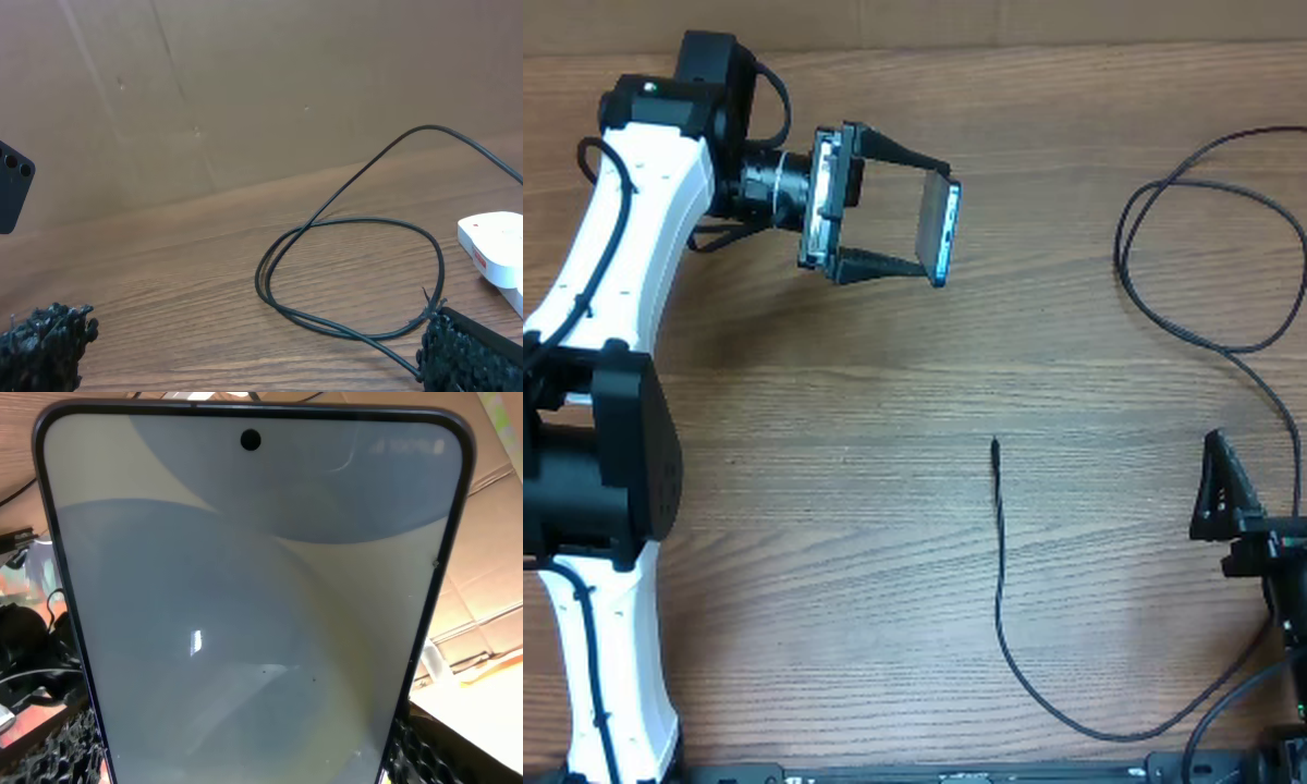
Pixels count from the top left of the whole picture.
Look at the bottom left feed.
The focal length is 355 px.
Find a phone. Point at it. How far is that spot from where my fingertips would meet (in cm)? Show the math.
Where the fingertips would meet: pixel (249, 713), depth ≈ 9.5 cm
Phone: pixel (252, 631), depth ≈ 7.5 cm
Ahead = object depth - fingertip depth = 7.5 - 9.5 = -2.0 cm
Right of the fingertips ≈ 0.1 cm
Down from the fingertips ≈ -2.4 cm
Distance = sqrt(ahead^2 + right^2 + down^2) = sqrt((-2.0)^2 + 0.1^2 + (-2.4)^2) = 3.1 cm
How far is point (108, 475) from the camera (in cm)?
6.2
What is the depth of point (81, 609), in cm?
7.4
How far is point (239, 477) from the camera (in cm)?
6.2
